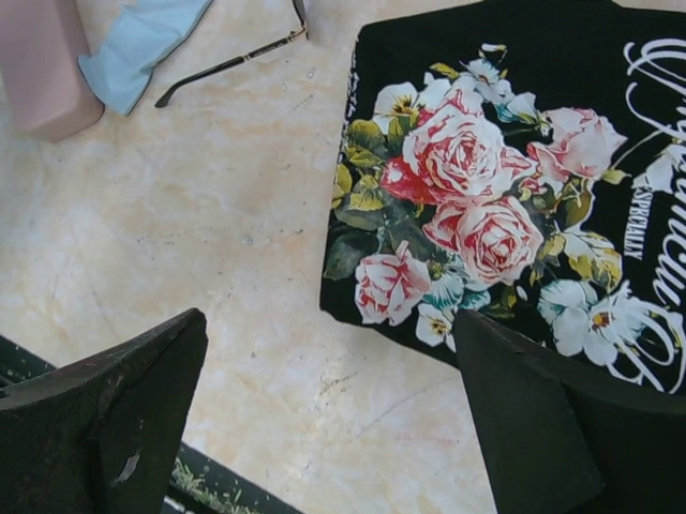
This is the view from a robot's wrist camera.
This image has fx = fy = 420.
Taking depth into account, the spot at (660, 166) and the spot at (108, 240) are 411 mm apart.
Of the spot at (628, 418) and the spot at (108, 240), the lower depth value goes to the spot at (628, 418).
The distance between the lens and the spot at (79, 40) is 371 mm.
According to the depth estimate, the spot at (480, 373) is 124 mm from the camera.
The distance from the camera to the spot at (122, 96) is 364 mm.
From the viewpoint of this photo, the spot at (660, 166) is 258 mm away.
